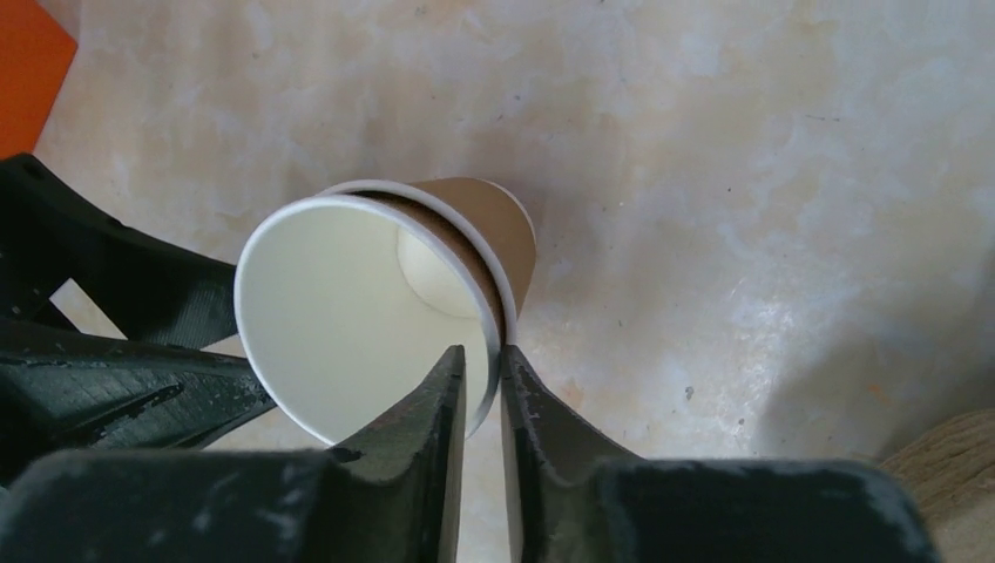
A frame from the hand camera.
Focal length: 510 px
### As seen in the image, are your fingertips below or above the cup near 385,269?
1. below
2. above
1

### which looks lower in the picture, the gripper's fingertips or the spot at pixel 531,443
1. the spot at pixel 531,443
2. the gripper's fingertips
1

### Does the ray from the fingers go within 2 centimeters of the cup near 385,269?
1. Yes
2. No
2

